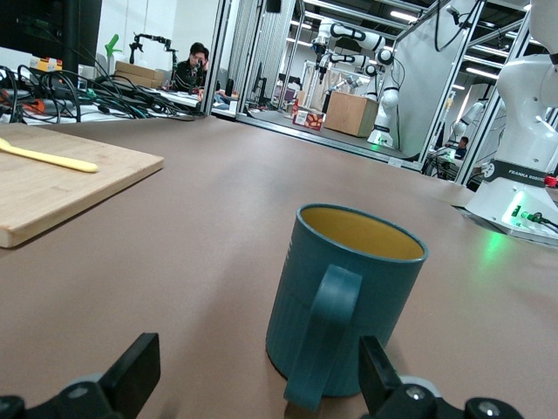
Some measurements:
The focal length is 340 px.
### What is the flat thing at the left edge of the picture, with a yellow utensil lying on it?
It is a wooden board.

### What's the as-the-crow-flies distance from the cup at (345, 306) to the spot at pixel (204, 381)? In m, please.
Roughly 0.097 meters in a straight line.

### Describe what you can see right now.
I see a teal mug with a yellow inside between my gripper fingers on a brown table, with a wooden board to the left and white robot arms, metal frames, cables and a seated person in the background.

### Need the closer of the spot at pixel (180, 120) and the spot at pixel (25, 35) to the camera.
Going with the spot at pixel (25, 35).

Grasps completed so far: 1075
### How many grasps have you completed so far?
1075 grasps

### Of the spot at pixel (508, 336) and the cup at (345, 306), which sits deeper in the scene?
I think the spot at pixel (508, 336).

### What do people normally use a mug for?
A mug is normally used for drinking hot drinks such as coffee or tea.

